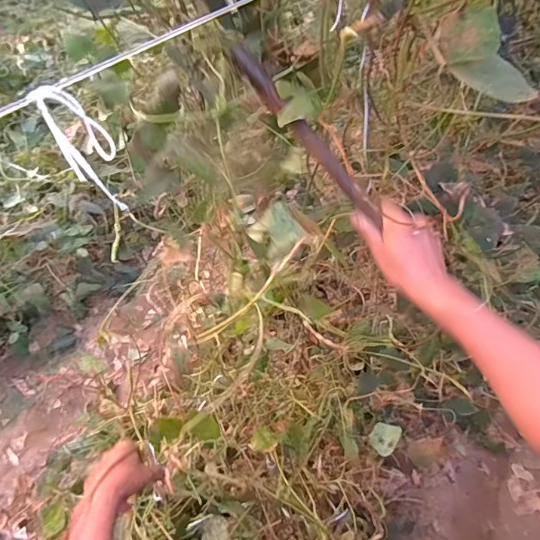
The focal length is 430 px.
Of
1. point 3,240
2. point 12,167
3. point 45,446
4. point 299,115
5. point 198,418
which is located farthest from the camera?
point 12,167

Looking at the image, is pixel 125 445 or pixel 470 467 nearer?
pixel 125 445

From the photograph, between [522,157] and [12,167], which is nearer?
[522,157]

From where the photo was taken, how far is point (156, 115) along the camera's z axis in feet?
1.973

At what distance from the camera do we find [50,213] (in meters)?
2.134

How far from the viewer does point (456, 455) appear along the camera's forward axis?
1.514 m

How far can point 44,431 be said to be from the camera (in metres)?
1.755

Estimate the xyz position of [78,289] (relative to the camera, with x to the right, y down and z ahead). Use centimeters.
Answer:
(-86.5, 9.0, 196.5)

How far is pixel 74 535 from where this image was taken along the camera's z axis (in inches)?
18.99

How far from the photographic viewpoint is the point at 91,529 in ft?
1.585

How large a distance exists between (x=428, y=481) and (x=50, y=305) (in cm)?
172.3

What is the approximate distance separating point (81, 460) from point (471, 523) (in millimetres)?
1211

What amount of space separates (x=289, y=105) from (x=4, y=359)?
191.4 cm

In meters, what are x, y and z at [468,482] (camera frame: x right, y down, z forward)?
(0.668, 0.714, 1.460)

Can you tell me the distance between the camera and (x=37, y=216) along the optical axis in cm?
206.1

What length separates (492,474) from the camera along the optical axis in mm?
1454

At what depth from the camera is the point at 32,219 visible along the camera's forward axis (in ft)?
6.647

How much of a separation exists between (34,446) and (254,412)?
51.90 inches

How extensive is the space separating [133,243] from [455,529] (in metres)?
1.809

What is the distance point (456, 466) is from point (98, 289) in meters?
1.648

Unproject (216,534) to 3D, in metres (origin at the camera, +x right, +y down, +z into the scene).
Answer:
(-0.148, 0.725, 1.191)

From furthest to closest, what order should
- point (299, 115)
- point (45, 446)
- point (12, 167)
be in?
point (12, 167) → point (45, 446) → point (299, 115)
